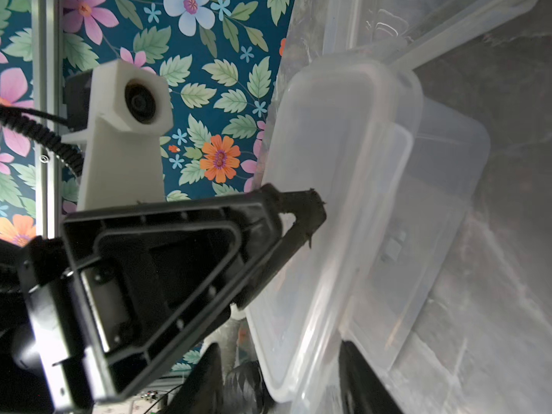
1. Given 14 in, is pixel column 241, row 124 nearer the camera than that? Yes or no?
No
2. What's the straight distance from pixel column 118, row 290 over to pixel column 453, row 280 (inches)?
6.3 in or so.
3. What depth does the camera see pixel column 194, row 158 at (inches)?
The depth is 23.0 in.
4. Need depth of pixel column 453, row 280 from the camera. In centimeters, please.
The depth is 14.1 cm.
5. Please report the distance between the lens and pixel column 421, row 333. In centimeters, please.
It's roughly 15.3 cm from the lens.
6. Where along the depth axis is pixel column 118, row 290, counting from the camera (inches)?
3.6 in.
